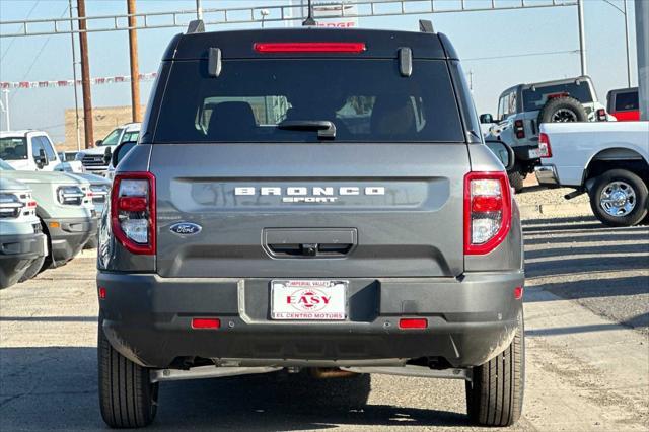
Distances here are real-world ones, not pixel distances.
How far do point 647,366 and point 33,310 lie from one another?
21.0 feet

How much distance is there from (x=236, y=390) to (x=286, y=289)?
236 cm

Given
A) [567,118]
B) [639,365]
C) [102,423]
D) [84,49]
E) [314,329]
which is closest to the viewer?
[314,329]

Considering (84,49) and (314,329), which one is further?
(84,49)

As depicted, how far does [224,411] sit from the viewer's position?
21.7 feet

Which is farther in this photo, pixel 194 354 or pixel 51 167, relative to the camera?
pixel 51 167

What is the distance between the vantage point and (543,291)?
39.8ft

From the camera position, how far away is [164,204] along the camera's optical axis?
5.14m

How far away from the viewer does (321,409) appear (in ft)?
21.8

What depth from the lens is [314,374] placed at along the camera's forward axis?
5969mm

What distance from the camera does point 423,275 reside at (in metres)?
5.10

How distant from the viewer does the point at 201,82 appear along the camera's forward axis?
5.43m

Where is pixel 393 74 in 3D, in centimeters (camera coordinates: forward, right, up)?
(547, 34, 68)

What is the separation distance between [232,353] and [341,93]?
1331mm

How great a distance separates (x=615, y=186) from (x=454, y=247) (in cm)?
1385

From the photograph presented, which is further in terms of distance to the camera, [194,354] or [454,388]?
[454,388]

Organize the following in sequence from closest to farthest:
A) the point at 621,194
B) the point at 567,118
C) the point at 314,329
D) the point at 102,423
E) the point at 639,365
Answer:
the point at 314,329 → the point at 102,423 → the point at 639,365 → the point at 621,194 → the point at 567,118

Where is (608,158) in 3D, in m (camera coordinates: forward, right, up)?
(18.38, 4.61, 0.93)

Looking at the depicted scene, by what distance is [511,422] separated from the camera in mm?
5973

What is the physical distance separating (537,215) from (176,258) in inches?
727

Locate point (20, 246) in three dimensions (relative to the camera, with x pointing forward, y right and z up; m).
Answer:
(11.52, -3.09, -0.31)

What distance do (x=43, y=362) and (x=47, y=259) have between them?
6114 millimetres

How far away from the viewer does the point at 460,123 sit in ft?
17.4
